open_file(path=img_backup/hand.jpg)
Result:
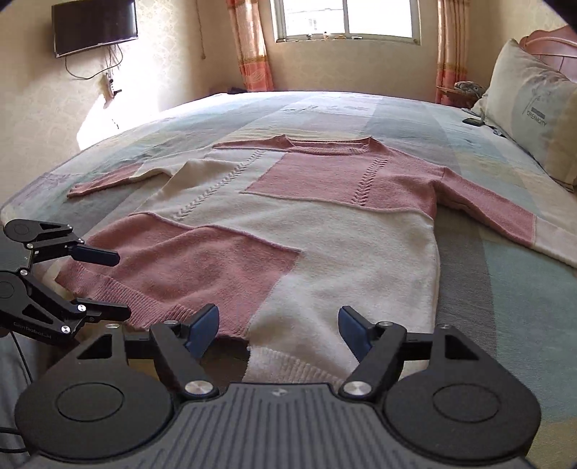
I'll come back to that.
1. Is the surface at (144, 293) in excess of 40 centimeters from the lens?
Nope
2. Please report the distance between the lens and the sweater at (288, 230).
The camera is 32.0 centimeters from the sweater at (288, 230).
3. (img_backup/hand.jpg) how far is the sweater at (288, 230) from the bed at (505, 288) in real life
It comes to 26.6 centimeters.
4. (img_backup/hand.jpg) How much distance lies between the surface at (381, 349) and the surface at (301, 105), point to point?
roughly 107.0 centimeters
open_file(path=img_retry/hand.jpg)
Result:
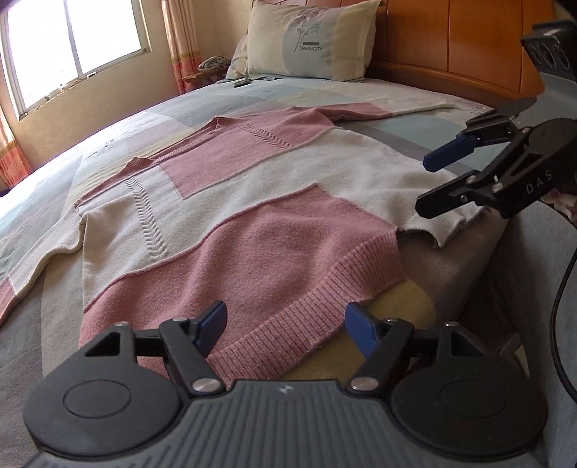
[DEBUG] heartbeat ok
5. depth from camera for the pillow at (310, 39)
Around 78.9 centimeters.
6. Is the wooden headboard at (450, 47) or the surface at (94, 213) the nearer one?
Going with the surface at (94, 213).
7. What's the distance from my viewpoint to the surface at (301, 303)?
About 19.1 centimeters.
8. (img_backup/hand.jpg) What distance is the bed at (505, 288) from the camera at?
The bed at (505, 288) sits about 21.4 centimeters away.
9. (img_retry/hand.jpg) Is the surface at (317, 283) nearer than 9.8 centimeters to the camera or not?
Nope
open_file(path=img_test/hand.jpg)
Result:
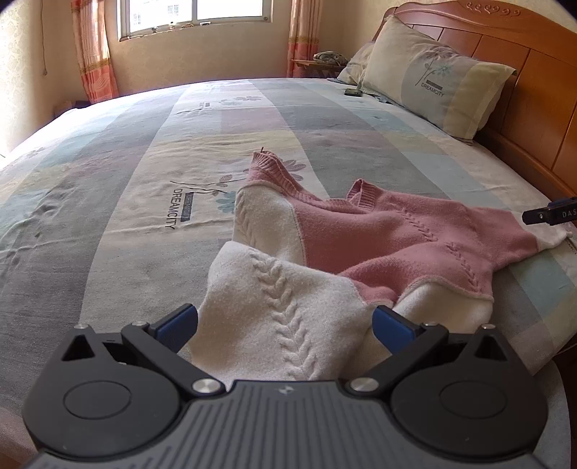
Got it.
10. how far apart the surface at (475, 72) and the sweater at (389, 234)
Looks like 80.3 centimeters.
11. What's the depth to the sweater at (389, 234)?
Estimated at 29.5 centimeters.
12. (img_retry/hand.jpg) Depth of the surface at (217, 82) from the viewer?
Roughly 148.7 centimeters.
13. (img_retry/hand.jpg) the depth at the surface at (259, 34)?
Roughly 93.4 centimeters.
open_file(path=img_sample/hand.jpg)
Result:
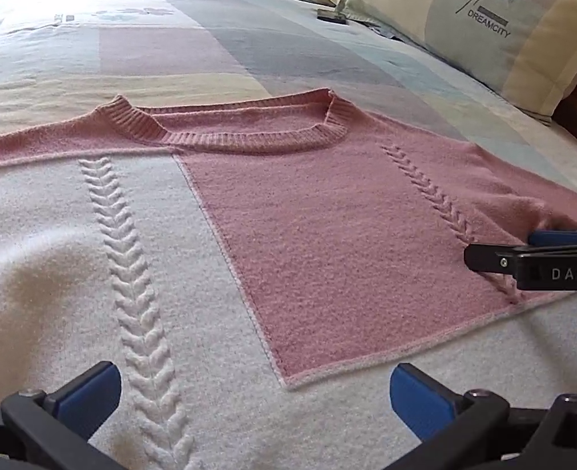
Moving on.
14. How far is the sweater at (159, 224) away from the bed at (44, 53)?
37.7 centimeters
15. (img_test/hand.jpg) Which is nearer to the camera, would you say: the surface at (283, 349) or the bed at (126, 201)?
Pretty sure it's the surface at (283, 349).
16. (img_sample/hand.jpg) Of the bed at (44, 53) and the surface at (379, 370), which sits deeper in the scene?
I'd go with the bed at (44, 53).
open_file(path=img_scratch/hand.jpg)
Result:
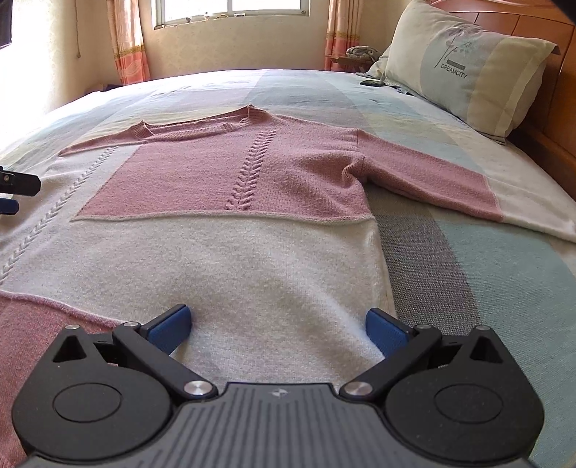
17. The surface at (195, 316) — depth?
Roughly 14.3 centimeters from the viewpoint.
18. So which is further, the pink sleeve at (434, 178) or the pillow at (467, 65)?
I'd go with the pillow.
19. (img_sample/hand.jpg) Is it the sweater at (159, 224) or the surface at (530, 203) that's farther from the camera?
The surface at (530, 203) is further.
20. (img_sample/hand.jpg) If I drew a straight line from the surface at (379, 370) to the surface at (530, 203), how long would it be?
~24.6 centimeters
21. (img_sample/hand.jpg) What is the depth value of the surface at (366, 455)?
The depth is 15.5 centimeters.
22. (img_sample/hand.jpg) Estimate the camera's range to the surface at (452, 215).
About 30.8 centimeters.
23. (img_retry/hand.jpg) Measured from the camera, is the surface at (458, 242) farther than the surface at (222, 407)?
Yep
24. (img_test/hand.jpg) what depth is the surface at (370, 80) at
It's about 103.8 centimeters away.
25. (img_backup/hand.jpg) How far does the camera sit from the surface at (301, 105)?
96.1 centimeters, roughly.
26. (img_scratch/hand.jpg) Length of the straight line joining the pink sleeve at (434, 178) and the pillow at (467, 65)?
Close to 53.0 centimeters.
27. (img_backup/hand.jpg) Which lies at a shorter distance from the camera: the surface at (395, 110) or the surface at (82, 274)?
The surface at (82, 274) is the nearer one.
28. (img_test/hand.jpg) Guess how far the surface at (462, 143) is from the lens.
It's about 69.9 centimeters away.
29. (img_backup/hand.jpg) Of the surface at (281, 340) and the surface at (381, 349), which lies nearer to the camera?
The surface at (381, 349), by the look of it.
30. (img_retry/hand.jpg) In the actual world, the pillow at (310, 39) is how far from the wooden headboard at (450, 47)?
They're about 51.1 centimeters apart.
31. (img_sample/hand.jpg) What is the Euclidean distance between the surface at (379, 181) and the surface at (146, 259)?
Best guess: 19.6 centimeters.
